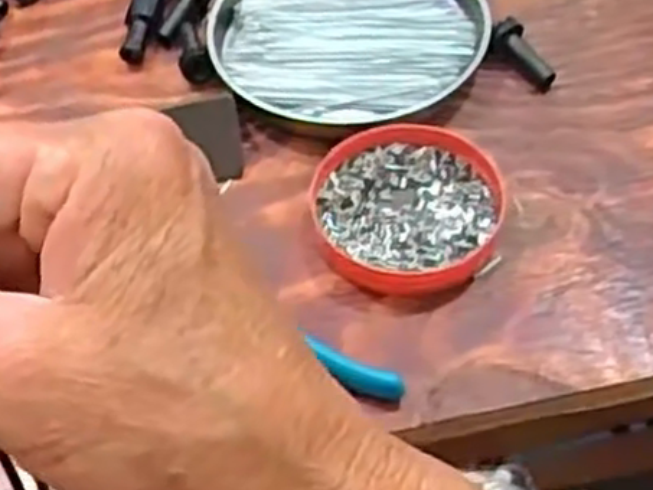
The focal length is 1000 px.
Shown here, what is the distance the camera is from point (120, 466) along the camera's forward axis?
0.178m

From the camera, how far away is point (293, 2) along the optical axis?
52.5cm

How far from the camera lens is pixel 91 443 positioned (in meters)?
0.177

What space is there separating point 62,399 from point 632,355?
28.5 cm

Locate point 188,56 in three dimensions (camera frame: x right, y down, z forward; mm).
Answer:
(-70, -95, 501)

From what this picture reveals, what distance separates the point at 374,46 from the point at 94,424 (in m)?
0.363

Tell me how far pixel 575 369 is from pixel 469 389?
0.042 metres

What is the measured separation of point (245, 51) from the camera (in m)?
0.504

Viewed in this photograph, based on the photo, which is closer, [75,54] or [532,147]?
[532,147]

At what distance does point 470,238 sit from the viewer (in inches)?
17.10

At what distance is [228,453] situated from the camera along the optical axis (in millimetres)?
178

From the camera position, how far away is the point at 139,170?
187mm

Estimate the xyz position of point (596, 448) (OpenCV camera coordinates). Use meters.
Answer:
(0.342, 0.262, 1.330)

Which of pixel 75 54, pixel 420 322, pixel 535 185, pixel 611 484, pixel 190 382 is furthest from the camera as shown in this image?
pixel 611 484

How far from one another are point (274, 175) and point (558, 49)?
158 mm

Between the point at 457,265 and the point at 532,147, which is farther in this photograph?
the point at 532,147

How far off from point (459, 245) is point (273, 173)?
0.309 ft

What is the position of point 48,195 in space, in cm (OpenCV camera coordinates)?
(-5.4, -1.0, 19.1)

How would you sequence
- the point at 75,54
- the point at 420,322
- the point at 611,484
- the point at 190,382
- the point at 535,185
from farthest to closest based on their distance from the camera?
the point at 611,484 > the point at 75,54 > the point at 535,185 > the point at 420,322 > the point at 190,382

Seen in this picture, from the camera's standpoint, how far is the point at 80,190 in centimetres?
18.7

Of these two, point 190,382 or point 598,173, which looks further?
point 598,173

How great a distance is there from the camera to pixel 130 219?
0.606 ft

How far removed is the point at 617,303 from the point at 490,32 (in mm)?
149
